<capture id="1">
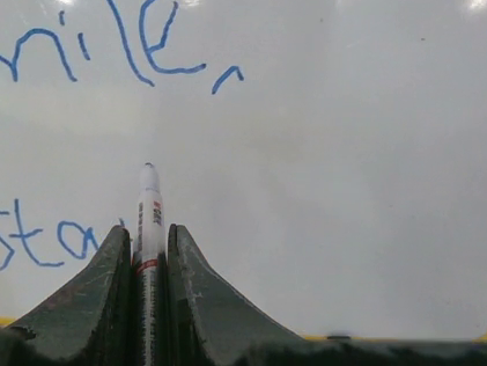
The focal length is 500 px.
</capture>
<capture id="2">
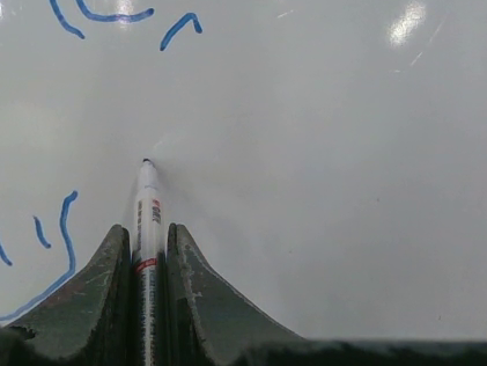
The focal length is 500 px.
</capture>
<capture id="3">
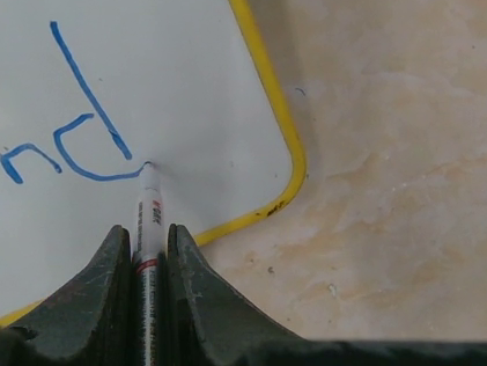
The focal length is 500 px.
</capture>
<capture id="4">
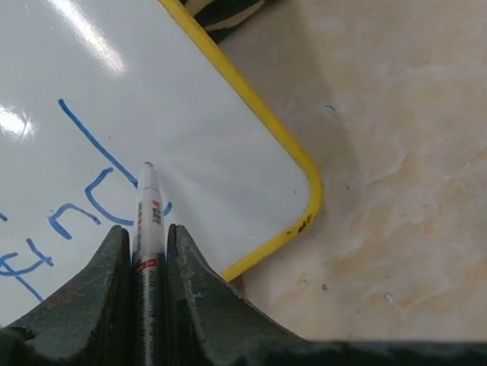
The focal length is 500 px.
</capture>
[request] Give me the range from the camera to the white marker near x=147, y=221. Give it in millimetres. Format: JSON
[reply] {"estimate_mm": 147}
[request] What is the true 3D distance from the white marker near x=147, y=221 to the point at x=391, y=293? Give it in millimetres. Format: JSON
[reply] {"estimate_mm": 145}
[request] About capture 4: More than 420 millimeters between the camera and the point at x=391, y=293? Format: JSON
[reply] {"estimate": false}
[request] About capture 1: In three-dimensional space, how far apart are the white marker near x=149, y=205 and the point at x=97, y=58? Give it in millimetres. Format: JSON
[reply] {"estimate_mm": 121}
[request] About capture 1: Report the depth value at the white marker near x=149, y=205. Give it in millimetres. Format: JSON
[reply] {"estimate_mm": 170}
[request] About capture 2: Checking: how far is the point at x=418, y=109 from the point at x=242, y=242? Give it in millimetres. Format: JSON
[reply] {"estimate_mm": 91}
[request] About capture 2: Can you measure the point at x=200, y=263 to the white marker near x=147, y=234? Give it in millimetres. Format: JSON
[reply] {"estimate_mm": 35}
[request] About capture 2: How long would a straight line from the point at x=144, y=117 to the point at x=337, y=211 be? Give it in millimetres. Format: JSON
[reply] {"estimate_mm": 91}
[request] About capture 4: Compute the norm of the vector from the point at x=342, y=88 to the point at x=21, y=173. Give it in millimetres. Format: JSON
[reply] {"estimate_mm": 182}
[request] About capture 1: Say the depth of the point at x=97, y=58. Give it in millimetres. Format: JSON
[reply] {"estimate_mm": 255}
